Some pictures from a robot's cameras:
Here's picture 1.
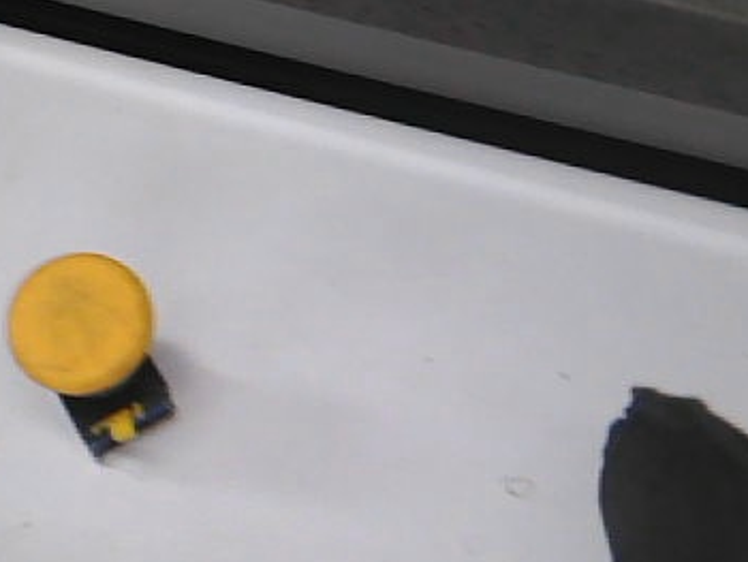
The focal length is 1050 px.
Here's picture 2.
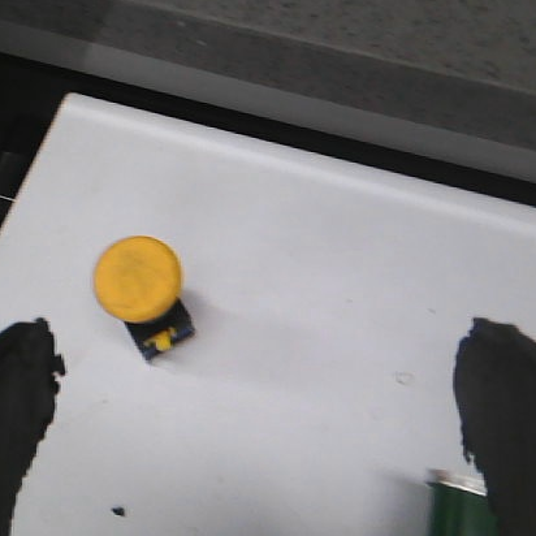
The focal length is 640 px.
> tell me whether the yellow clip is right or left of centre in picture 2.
left
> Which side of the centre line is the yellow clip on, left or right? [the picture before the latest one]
left
